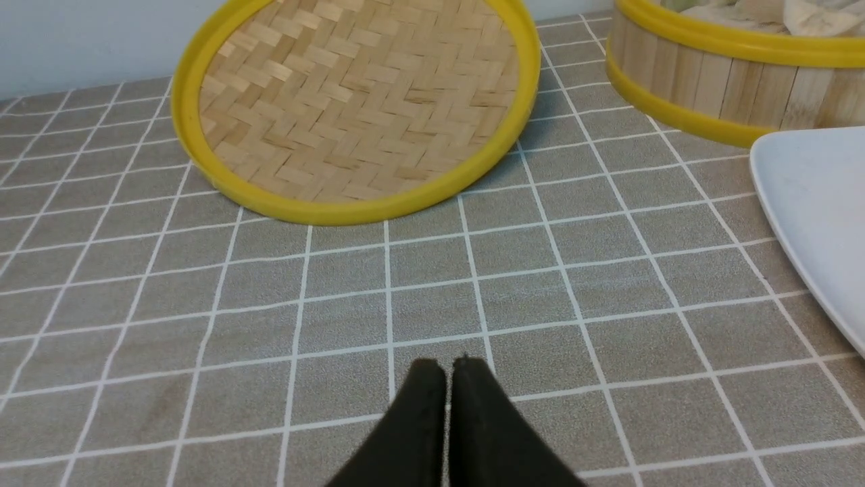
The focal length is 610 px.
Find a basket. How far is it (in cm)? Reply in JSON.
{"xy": [702, 88], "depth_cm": 39.0}
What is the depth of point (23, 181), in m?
0.441
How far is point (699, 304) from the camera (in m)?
0.301
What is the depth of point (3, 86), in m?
0.566
